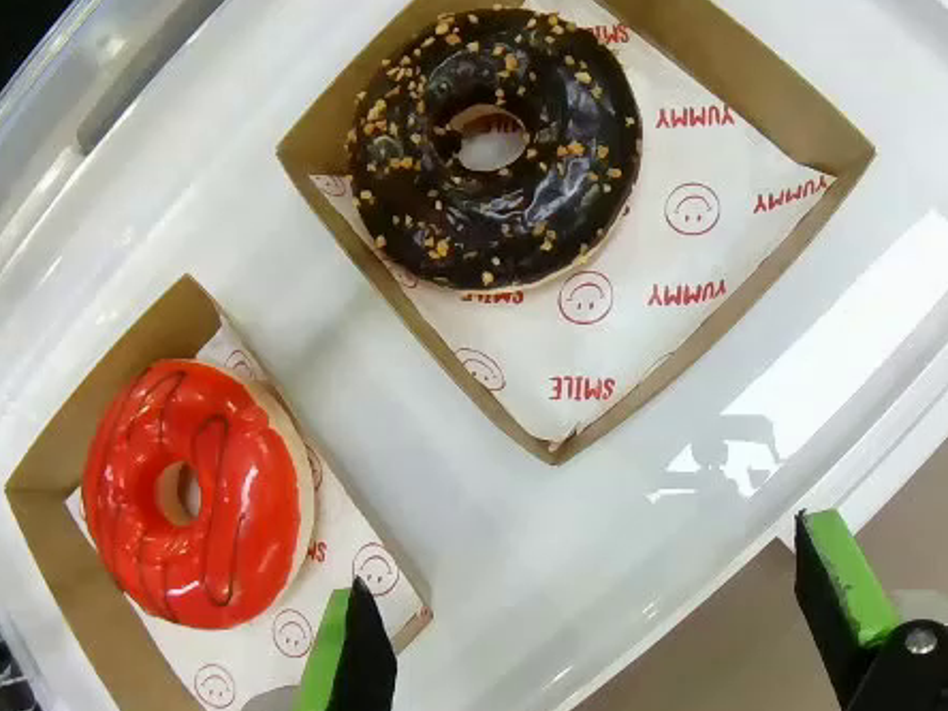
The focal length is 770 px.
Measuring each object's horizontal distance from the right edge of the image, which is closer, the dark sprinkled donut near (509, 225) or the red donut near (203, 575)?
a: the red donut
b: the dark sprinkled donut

b: the dark sprinkled donut

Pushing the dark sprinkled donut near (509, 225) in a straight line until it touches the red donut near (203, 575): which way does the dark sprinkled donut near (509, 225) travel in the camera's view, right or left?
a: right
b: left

b: left

